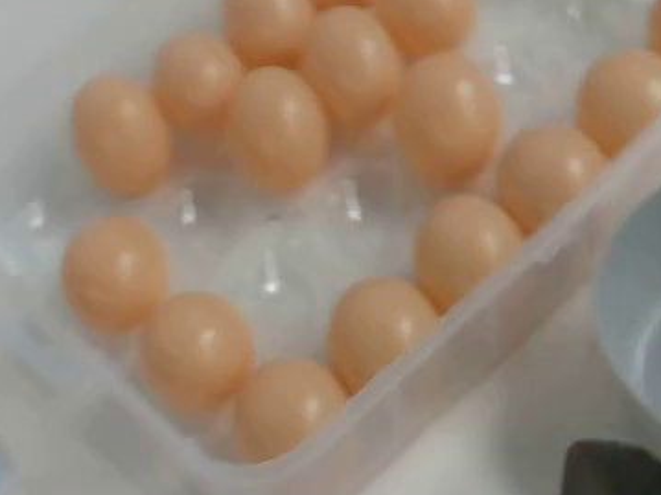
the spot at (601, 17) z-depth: 52.7 cm.
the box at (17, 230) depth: 51.6 cm.
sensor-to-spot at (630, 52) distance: 46.2 cm.
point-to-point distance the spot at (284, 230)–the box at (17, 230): 13.3 cm.
